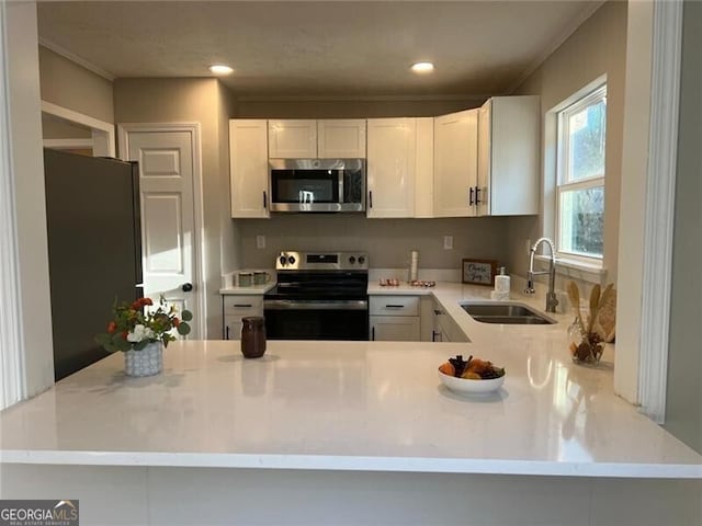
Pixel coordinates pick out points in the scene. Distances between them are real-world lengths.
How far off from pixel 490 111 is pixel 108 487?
2915 millimetres

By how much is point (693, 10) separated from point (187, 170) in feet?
10.4

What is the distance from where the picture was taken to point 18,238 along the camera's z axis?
122 centimetres

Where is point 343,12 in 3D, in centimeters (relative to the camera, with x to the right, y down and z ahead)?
(-4, -125, 239)

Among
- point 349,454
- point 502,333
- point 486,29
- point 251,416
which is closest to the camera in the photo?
point 349,454

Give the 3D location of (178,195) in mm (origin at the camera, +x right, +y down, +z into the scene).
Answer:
(-1287, -503, 3555)

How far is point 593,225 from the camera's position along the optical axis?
98.6 inches

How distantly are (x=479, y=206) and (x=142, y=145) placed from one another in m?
2.51

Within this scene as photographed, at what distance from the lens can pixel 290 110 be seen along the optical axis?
13.2 feet

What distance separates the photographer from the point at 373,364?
1573mm

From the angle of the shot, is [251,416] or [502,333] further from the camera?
[502,333]

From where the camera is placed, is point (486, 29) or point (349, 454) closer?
point (349, 454)

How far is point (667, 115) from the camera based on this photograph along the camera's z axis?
1.10m

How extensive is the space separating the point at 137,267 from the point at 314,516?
122 centimetres

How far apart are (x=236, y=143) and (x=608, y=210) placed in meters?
2.71

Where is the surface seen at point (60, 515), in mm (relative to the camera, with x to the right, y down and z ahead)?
(-755, 658, 1241)

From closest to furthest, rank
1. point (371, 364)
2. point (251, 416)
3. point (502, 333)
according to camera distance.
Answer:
point (251, 416) < point (371, 364) < point (502, 333)

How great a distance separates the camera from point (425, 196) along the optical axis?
3787mm

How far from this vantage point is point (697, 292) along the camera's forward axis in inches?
42.0

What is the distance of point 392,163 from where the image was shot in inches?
148

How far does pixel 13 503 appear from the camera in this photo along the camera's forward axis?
4.03 ft

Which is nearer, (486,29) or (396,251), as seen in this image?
(486,29)

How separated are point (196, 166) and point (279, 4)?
1516mm
